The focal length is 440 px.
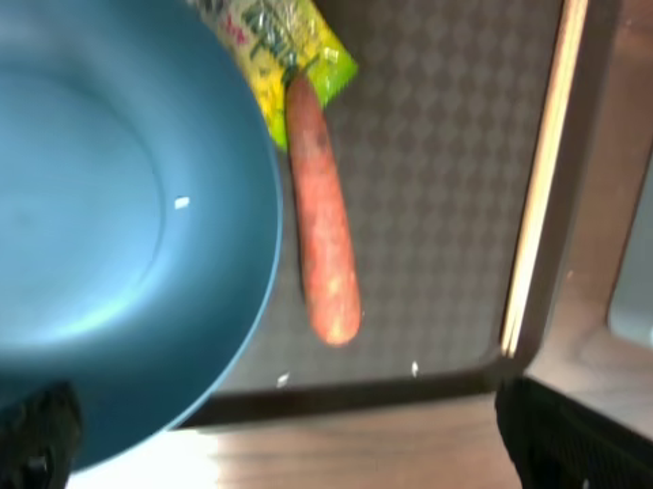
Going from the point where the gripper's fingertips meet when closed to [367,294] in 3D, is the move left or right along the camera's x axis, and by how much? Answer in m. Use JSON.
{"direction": "right", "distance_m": 0.033}

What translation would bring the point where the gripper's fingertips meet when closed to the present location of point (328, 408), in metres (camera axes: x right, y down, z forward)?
(0.010, 0.062, 0.165)

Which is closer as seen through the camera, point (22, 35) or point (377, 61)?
point (22, 35)

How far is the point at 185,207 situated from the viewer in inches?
7.94

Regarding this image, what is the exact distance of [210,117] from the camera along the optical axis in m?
0.177

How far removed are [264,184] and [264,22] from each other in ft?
0.250

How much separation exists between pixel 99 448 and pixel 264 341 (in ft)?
0.318

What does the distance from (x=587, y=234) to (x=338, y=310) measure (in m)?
0.212

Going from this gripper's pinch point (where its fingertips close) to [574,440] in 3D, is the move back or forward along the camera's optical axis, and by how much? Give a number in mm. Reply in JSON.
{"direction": "back", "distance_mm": 23}

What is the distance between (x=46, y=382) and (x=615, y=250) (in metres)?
0.379

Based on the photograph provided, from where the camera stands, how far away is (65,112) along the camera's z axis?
17.6 cm

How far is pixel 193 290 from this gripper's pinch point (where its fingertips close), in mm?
118

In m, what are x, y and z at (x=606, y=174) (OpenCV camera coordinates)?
(0.193, -0.049, 0.324)

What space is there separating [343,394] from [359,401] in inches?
0.44

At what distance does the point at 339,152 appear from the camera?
236mm

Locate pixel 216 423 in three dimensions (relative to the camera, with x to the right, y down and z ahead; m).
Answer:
(-0.059, 0.095, 0.231)

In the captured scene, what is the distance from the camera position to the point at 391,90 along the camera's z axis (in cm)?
24.0

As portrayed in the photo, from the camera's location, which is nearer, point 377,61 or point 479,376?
point 377,61

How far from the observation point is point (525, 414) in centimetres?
8.5

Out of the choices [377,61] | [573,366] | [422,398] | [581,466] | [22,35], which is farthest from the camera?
[573,366]

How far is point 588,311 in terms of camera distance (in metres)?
0.348

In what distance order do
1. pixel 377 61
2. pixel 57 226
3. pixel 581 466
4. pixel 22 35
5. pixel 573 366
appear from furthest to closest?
pixel 573 366
pixel 377 61
pixel 57 226
pixel 22 35
pixel 581 466

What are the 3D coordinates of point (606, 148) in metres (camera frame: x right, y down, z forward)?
(0.190, -0.066, 0.318)

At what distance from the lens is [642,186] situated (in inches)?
13.46

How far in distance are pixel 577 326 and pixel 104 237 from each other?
33.3cm

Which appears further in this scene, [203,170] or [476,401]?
[476,401]

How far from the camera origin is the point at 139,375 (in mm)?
189
